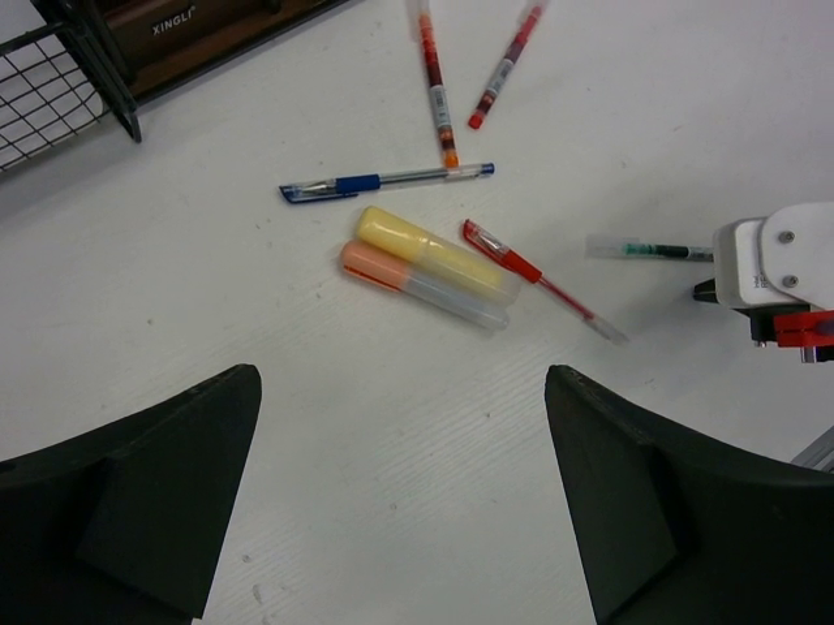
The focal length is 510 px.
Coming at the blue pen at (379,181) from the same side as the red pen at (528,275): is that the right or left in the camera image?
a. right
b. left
a.
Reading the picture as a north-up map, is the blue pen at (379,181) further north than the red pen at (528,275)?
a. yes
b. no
a.
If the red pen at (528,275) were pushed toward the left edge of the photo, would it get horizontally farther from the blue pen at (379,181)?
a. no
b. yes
a.
